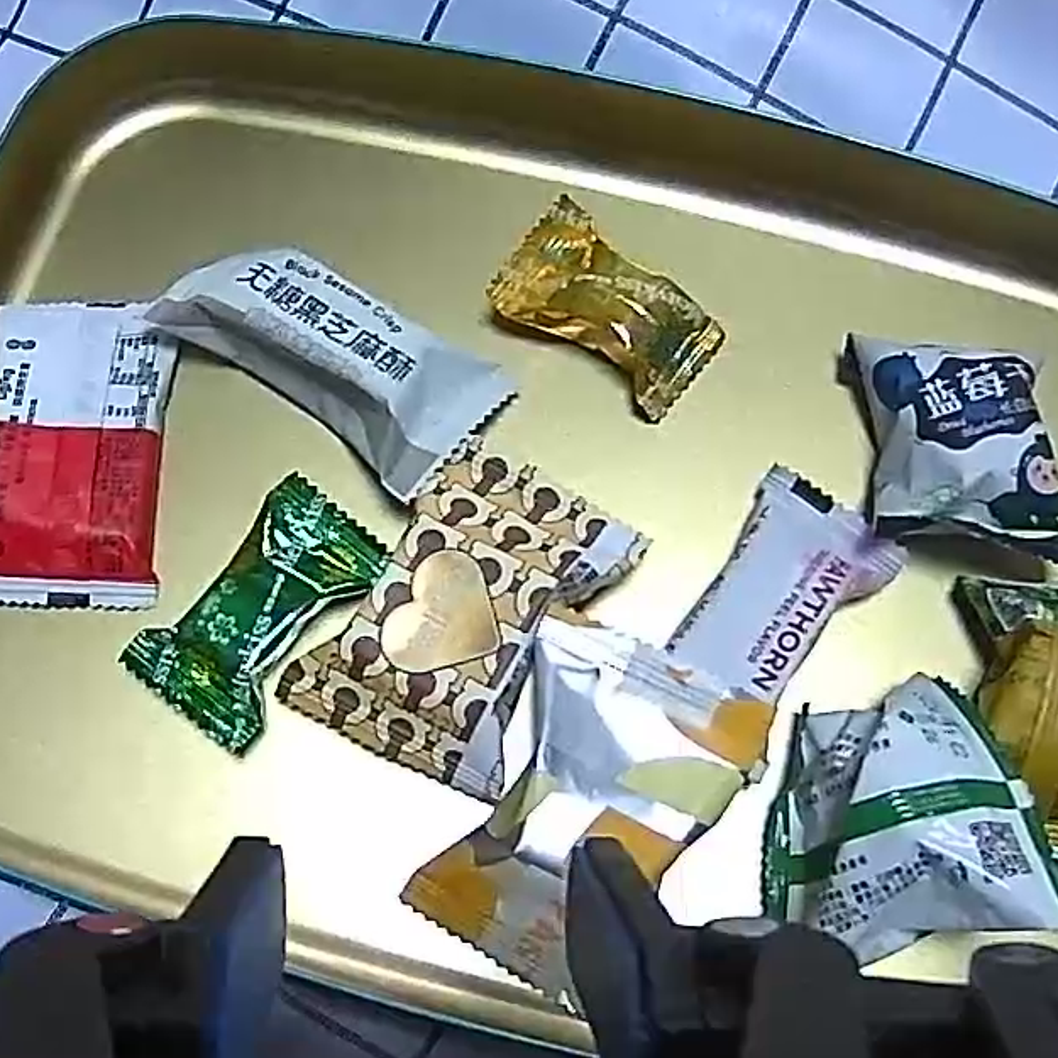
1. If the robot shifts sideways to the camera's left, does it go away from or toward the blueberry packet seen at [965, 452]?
Away from
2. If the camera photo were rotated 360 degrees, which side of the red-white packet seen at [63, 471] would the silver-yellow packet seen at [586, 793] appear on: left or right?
Right
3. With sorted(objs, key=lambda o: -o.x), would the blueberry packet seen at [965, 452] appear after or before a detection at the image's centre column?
Before
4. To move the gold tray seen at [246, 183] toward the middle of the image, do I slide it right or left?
Right
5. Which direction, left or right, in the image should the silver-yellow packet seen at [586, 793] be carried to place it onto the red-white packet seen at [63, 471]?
Left
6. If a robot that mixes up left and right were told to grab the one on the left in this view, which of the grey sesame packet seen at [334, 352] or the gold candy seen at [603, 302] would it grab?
The gold candy
